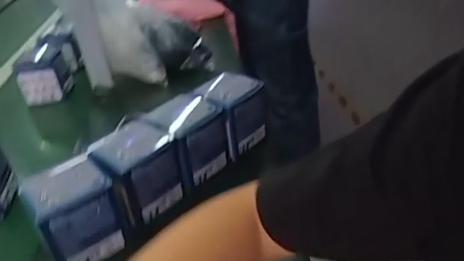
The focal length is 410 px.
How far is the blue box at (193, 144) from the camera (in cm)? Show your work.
Opposite edges: (171, 99), (218, 172)
True size ≈ 11.7 cm
Apparent size = √((218 − 171)² + (172 − 99)²) = 87 px
Depth = focal length × true size ÷ apparent size = 410 × 11.7 ÷ 87 = 55.1 cm
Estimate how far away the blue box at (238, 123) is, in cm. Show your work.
Opposite edges: (219, 74), (258, 142)
True size ≈ 11.5 cm
Apparent size = √((258 − 219)² + (142 − 74)²) = 78 px
Depth = focal length × true size ÷ apparent size = 410 × 11.5 ÷ 78 = 60.4 cm
